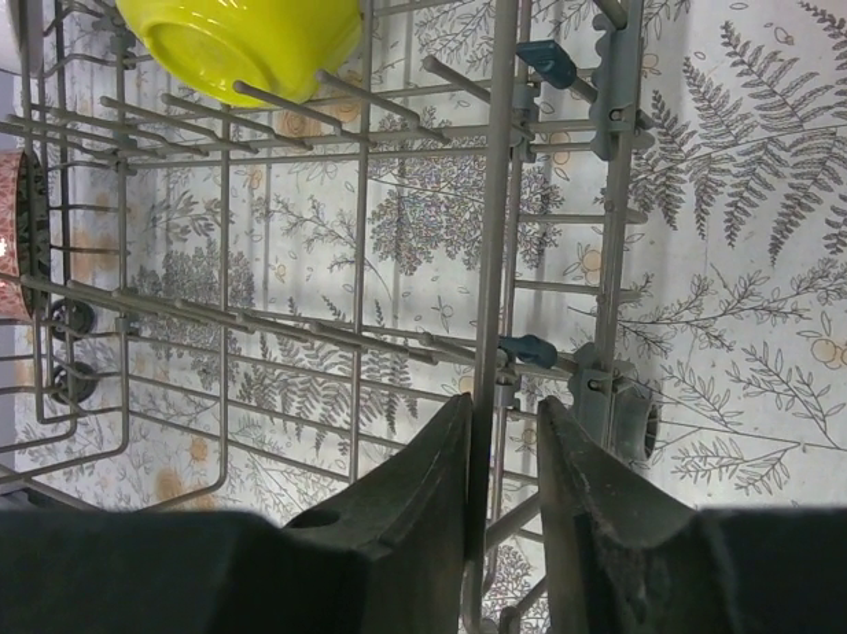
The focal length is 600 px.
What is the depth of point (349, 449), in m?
0.362
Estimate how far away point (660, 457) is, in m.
0.270
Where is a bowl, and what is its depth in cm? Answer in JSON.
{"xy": [261, 41], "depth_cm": 24.9}
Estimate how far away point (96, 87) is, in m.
0.471
